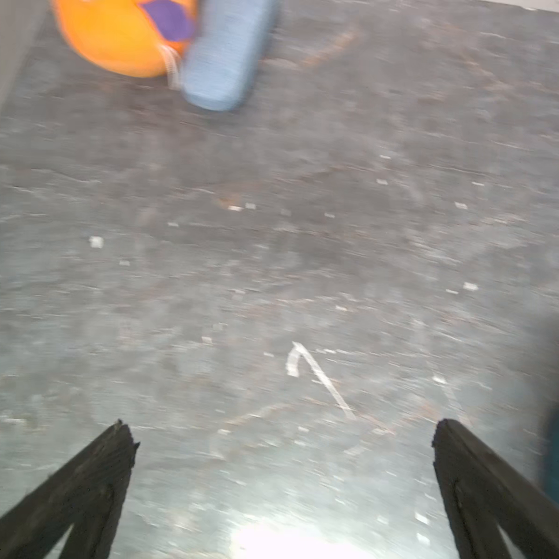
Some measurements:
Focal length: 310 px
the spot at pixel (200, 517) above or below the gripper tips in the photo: below
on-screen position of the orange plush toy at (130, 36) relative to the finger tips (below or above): above
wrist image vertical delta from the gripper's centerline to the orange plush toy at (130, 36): up by 13 cm
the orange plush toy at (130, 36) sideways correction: left by 13 cm
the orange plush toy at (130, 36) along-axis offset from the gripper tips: 25 cm
